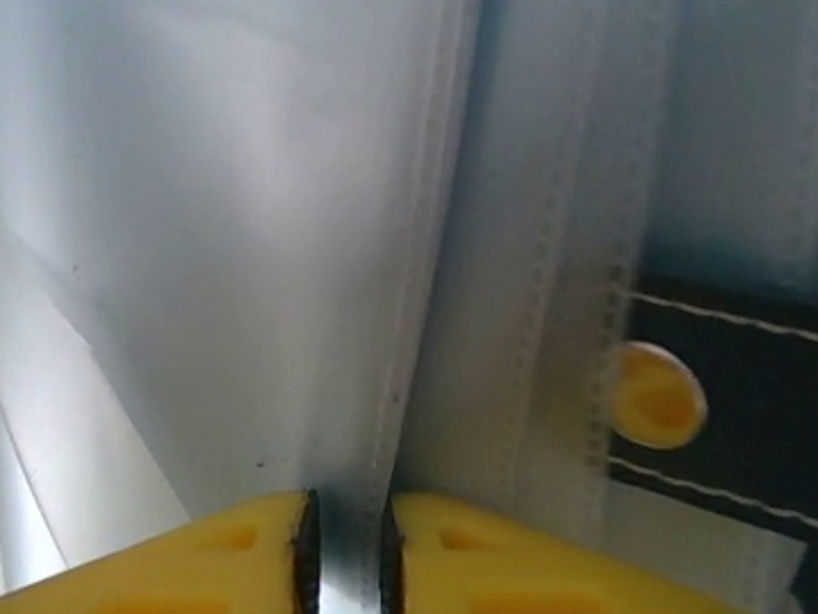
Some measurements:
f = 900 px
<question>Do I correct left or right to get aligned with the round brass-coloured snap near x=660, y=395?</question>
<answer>right</answer>
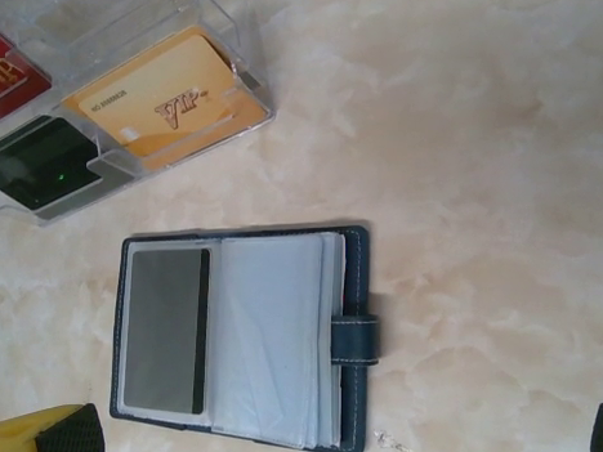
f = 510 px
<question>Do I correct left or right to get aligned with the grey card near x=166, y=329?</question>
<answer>left</answer>
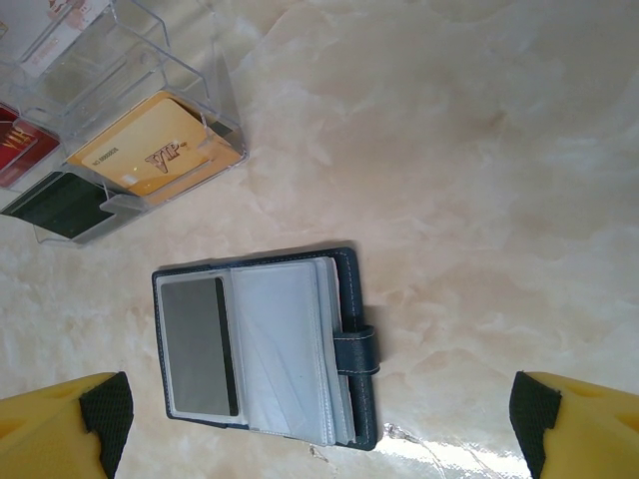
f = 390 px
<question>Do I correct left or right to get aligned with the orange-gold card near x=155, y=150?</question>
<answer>left</answer>
